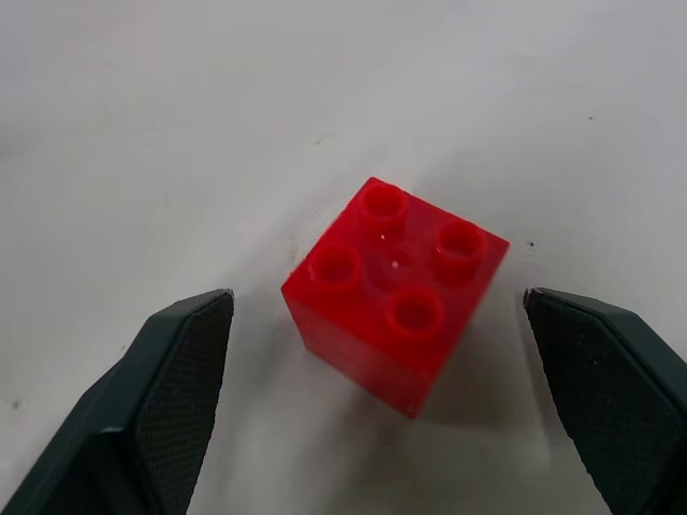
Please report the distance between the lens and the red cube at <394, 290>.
Roughly 3.1 in.
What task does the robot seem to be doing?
Reaching to pick up a toy brick
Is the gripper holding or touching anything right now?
No, the gripper's jaws are open and not touching anything.
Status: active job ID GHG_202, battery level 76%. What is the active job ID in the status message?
GHG_202
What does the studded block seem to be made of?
It seems to be made of hard, shiny plastic.
